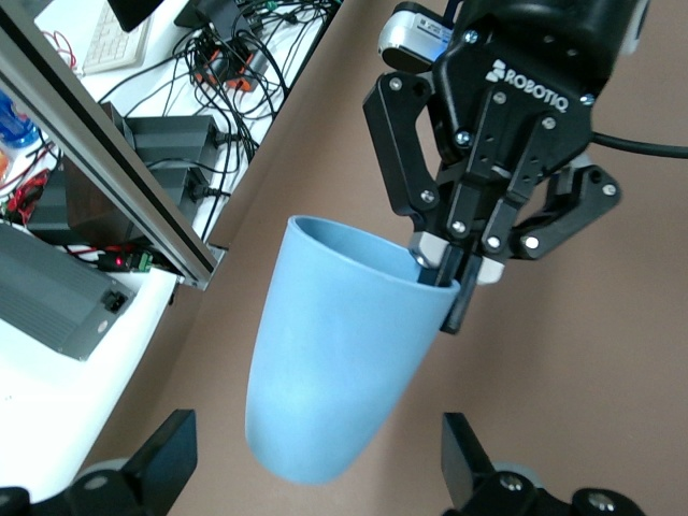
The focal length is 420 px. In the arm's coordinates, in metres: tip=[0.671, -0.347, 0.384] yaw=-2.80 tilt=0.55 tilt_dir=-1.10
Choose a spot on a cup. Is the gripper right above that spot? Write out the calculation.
Cup: at (328, 367)
Where the gripper would land: (332, 427)
Gap right in the image: about 0.001 m
Gap up in the image: about 0.024 m
Image right, in the arm's axes = (cos(yaw), sin(yaw)) = (cos(-2.80), sin(-2.80)) = (-0.942, -0.335)
Image up, in the arm's axes = (-sin(yaw), cos(yaw)) = (0.335, -0.942)
Move = gap right * image right + gap up * image up = 0.001 * (-0.942, -0.335) + 0.024 * (0.335, -0.942) = (0.007, -0.023) m
Target = tip + move = (0.671, -0.347) + (0.007, -0.023) = (0.678, -0.370) m
Distance to move = sqrt(0.007^2 + (-0.023)^2) = 0.024 m
Lined up (within 0.02 m)? 0.024 >= 0.02, so no
